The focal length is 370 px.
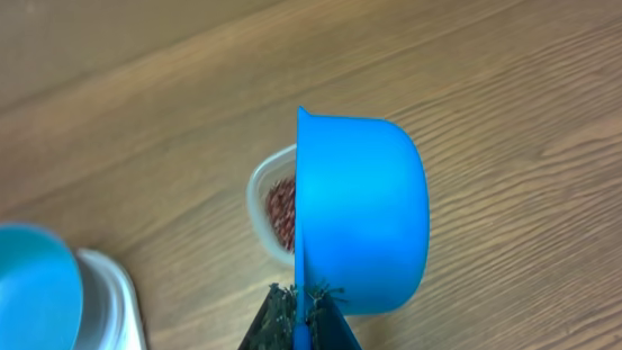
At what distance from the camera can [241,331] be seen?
369 mm

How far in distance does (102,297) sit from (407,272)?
33.2 centimetres

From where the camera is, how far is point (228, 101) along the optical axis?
0.486 meters

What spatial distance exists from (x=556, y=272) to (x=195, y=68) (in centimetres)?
50.4

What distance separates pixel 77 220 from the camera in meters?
0.432

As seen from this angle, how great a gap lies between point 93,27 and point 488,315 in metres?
0.579

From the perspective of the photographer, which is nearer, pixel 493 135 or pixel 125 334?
pixel 125 334

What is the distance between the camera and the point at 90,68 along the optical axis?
516mm

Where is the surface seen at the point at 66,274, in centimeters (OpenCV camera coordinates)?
(-24.5, 9.9, 36.3)

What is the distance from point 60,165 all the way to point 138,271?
18.9 cm

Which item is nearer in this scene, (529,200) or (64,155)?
(529,200)

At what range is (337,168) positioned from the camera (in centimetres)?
11.0

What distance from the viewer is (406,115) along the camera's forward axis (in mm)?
457

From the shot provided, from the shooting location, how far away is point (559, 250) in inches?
14.88

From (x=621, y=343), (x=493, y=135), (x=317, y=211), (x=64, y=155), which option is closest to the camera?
(x=317, y=211)

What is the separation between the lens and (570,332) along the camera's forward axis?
34.7 cm

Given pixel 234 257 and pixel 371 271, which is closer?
pixel 371 271

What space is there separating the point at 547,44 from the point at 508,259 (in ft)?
0.998

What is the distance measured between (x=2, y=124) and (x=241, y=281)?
41.3cm

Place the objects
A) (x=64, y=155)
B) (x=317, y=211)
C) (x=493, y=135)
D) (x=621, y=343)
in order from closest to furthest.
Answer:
(x=317, y=211) → (x=621, y=343) → (x=493, y=135) → (x=64, y=155)

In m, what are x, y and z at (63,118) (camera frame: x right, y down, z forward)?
(-0.340, -0.077, 0.496)

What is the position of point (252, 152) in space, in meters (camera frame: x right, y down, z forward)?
(-0.072, -0.028, 0.451)

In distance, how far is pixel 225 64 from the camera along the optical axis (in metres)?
0.513
